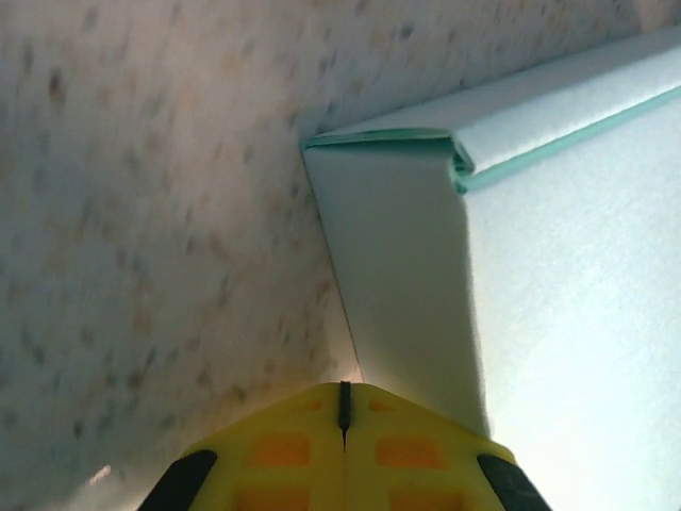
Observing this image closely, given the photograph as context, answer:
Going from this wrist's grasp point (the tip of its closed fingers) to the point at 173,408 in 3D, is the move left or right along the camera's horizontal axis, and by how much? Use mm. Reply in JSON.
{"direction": "left", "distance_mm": 34}

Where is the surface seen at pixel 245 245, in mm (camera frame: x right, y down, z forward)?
(-18, -2, 80)

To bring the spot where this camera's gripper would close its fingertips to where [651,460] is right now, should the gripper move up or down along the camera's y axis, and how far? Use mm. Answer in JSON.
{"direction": "down", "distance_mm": 21}

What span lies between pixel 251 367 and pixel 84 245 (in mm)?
40

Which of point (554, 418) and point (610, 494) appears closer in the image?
point (554, 418)

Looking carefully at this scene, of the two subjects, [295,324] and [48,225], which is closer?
[48,225]

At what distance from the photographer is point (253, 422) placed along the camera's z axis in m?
0.07

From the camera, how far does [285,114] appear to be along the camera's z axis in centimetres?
7.7

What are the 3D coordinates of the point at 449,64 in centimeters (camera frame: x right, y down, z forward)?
(2.5, -4.3, 9.4)

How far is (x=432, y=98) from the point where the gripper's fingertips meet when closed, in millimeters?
72

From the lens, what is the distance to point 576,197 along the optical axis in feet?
0.21

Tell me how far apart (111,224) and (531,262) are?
0.218 feet

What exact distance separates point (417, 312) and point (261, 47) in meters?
0.05

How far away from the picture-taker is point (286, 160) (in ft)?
0.26

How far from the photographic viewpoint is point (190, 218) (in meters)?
0.07

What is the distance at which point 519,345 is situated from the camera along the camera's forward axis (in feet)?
0.21

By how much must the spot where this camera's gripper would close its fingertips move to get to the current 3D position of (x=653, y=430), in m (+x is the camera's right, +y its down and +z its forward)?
(0.079, 0.011, 0.012)

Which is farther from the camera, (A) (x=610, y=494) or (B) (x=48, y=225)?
(A) (x=610, y=494)

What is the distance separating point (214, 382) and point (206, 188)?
0.04 metres

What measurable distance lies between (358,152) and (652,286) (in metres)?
0.07

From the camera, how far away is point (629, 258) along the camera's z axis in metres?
0.07

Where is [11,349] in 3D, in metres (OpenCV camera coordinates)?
(-0.052, 0.015, 0.064)

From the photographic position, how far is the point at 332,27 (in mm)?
78

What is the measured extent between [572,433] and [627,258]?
0.04 m

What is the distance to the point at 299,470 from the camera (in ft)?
0.19
